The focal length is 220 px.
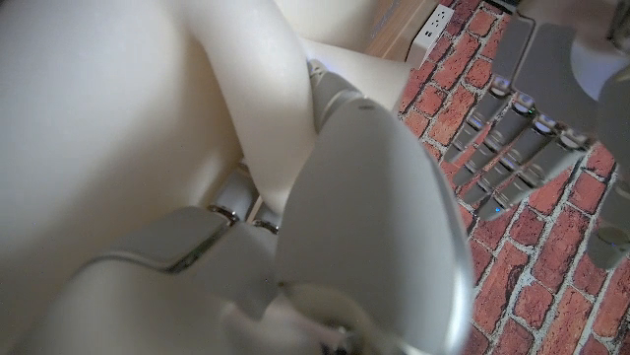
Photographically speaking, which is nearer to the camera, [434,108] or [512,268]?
[512,268]

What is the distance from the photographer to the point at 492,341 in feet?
1.501

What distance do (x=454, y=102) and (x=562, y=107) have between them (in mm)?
521

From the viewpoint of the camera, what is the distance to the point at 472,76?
2.026ft

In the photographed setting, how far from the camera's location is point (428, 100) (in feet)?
1.999

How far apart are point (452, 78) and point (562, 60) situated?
570mm

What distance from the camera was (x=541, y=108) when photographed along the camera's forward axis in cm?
16.3

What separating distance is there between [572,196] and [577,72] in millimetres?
591

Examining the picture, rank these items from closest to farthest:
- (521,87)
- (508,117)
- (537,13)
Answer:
1. (537,13)
2. (521,87)
3. (508,117)

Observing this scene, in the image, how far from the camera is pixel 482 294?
1.575ft

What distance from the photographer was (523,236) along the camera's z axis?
50.4 cm

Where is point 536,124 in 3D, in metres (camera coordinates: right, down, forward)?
(0.177, -0.046, 0.178)

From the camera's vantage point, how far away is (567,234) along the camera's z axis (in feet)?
1.637

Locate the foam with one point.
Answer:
[118,148]

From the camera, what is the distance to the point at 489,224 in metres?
0.514

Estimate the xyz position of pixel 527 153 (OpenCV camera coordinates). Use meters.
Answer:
(0.180, -0.026, 0.189)

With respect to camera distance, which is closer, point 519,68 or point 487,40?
point 519,68

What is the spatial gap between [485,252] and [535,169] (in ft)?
1.316
